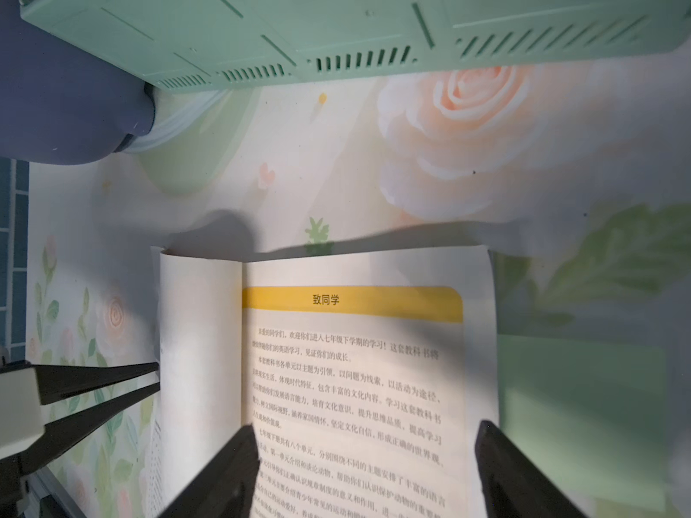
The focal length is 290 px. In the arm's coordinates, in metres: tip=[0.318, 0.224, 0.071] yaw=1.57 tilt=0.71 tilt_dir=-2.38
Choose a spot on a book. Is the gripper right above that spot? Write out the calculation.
Book: pixel (341, 351)
Spot straight below the gripper: (416, 378)
Offset right in the picture ≈ -0.043 m
Offset up in the picture ≈ 0.007 m
Picture right, in the arm's axes = (cos(yaw), sin(yaw)) = (cos(1.57), sin(1.57)) = (0.001, 1.000)
Picture up, in the arm's axes = (-sin(yaw), cos(yaw)) = (-1.000, 0.001)
Move = offset right · picture right + offset up · picture up = -0.043 · (0.001, 1.000) + 0.007 · (-1.000, 0.001) = (-0.007, -0.043) m
New position = tip + move = (0.318, 0.224) + (-0.007, -0.043) = (0.311, 0.181) m
Length of the move = √((-0.007)² + (-0.043)²) = 0.044 m
Lined up (within 0.02 m)? 0.044 ≥ 0.02, so no
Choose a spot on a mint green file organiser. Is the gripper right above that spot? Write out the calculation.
Mint green file organiser: pixel (194, 45)
Spot straight below the gripper: (416, 378)
Offset right in the picture ≈ -0.113 m
Offset up in the picture ≈ 0.168 m
Picture right, in the arm's axes = (cos(yaw), sin(yaw)) = (cos(1.57), sin(1.57)) = (0.001, 1.000)
Picture up, in the arm's axes = (-sin(yaw), cos(yaw)) = (-1.000, 0.001)
Move = offset right · picture right + offset up · picture up = -0.113 · (0.001, 1.000) + 0.168 · (-1.000, 0.001) = (-0.168, -0.113) m
New position = tip + move = (0.318, 0.224) + (-0.168, -0.113) = (0.150, 0.111) m
Length of the move = √((-0.168)² + (-0.113)²) = 0.202 m
Lined up (within 0.02 m)? 0.202 ≥ 0.02, so no
